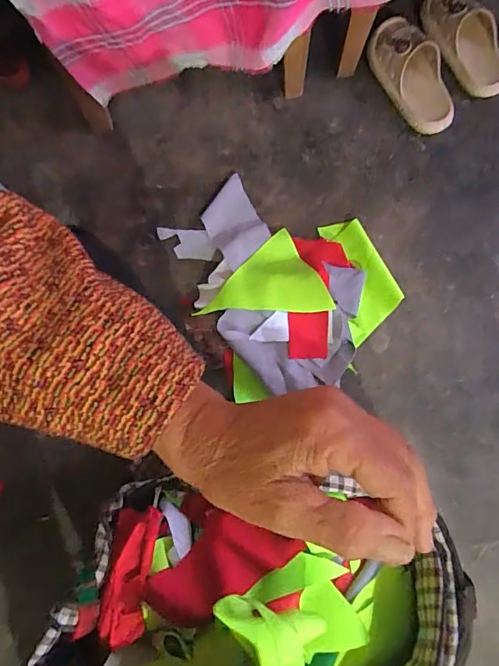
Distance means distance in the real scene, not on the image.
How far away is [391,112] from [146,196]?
46.5 centimetres

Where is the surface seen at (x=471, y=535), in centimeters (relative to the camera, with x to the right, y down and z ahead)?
(33.6, 30.6, 68.0)

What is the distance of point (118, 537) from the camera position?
20.44 inches

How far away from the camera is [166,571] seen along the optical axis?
0.50 m

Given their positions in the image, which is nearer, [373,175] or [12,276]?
[12,276]

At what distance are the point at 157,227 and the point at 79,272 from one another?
1.826ft

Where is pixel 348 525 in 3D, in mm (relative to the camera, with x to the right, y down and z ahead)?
(41, 80, 186)

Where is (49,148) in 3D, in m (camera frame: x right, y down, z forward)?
(-0.379, -0.349, 0.852)

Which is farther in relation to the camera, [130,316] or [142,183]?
[142,183]

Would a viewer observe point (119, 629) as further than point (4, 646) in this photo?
No

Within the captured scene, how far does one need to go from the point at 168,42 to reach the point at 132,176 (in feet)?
0.81

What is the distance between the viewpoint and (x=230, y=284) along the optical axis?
719mm

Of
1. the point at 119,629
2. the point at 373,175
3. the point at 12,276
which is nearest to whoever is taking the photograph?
the point at 12,276

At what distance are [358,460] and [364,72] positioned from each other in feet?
2.73

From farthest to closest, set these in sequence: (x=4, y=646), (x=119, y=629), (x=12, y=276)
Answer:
(x=4, y=646)
(x=119, y=629)
(x=12, y=276)

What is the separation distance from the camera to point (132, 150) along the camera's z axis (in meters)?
0.82

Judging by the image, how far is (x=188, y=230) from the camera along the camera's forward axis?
0.78 metres

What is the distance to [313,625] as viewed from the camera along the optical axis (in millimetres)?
439

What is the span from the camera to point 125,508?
0.53m

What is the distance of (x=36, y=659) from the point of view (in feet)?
1.59

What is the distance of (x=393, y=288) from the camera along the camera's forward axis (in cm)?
74.2

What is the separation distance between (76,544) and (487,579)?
62.0 centimetres

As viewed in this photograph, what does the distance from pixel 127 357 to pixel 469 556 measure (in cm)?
68.3
